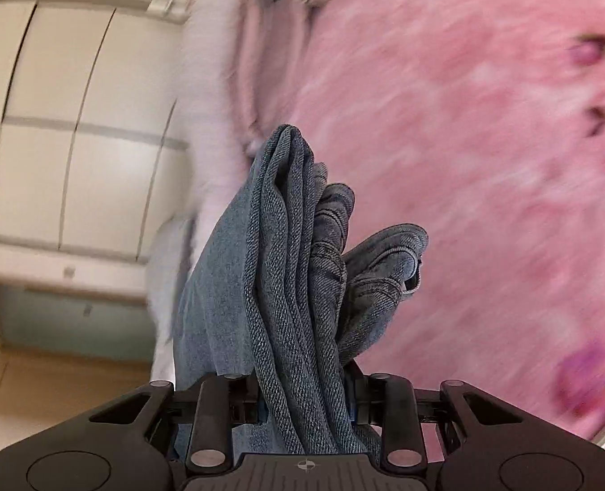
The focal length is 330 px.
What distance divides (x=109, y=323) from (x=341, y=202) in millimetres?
3577

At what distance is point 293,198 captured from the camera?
0.376 ft

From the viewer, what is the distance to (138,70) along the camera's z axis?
165.0 cm

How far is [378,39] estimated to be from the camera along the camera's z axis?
0.460m

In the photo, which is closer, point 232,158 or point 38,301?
point 232,158

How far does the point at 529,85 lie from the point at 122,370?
126.46 inches

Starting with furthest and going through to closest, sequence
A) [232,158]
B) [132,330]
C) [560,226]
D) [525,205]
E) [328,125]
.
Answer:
[132,330]
[232,158]
[328,125]
[525,205]
[560,226]

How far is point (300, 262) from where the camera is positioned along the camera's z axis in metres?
0.109

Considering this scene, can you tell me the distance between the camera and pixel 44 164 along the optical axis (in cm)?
165.5

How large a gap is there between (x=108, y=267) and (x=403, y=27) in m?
2.277

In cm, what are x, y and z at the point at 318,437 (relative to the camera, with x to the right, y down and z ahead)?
(0.5, 5.7, 8.7)

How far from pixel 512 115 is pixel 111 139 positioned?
7.057 ft

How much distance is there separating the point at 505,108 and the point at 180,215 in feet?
3.261

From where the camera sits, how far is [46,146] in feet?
5.306

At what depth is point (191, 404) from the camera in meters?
0.079

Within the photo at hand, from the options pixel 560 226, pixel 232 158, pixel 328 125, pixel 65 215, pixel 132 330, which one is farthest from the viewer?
pixel 132 330

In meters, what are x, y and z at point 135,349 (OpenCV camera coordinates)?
(-1.836, 1.095, 3.152)

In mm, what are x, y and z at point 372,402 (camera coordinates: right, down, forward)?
(21, 46, 88)

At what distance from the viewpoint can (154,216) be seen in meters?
2.115

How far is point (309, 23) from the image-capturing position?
0.701 metres

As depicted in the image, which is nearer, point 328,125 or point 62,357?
point 328,125

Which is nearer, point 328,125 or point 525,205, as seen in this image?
point 525,205

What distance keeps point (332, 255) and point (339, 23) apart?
0.673 metres
